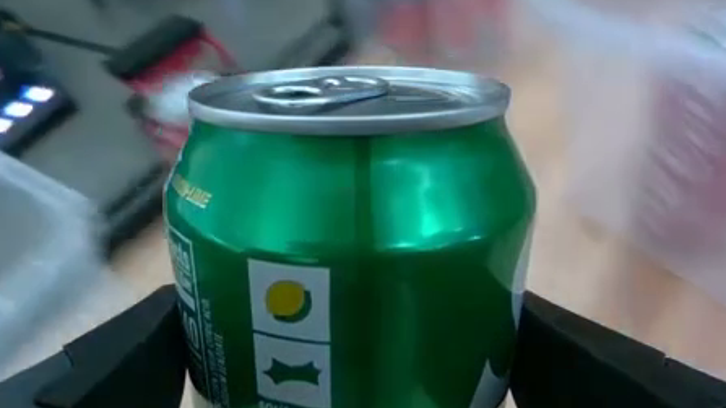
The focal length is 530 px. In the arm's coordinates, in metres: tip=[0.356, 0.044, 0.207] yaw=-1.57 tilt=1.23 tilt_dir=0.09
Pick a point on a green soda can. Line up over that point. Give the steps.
Green soda can: pixel (350, 270)
Going straight down, the gripper lands at: (345, 315)
Gap right in the image ≈ 0.006 m
Gap up in the image ≈ -0.023 m, ignoring height (the point only appears above the landing spot because of the viewpoint)
Image right, in the arm's axes = (cos(yaw), sin(yaw)) = (cos(-1.57), sin(-1.57)) = (0.001, -1.000)
Image up, in the arm's axes = (-sin(yaw), cos(yaw)) = (1.000, 0.001)
Move = gap right × image right + gap up × image up = 0.006 × (0.001, -1.000) + (-0.023) × (1.000, 0.001) = (-0.023, -0.006) m
Goal = tip + move = (0.356, 0.044) + (-0.023, -0.006) = (0.333, 0.038) m
Distance to move = √((-0.023)² + (-0.006)²) = 0.024 m
Already lined up (within 0.02 m)? 0.024 ≥ 0.02, so no
